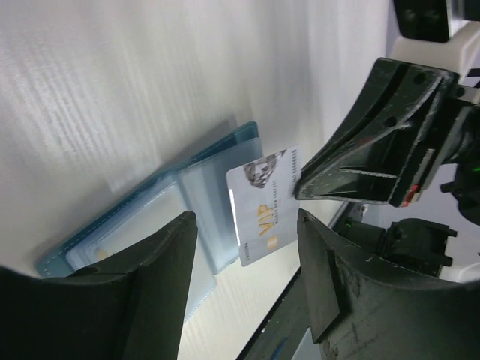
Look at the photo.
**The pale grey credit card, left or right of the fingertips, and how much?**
Right by 0.5 in

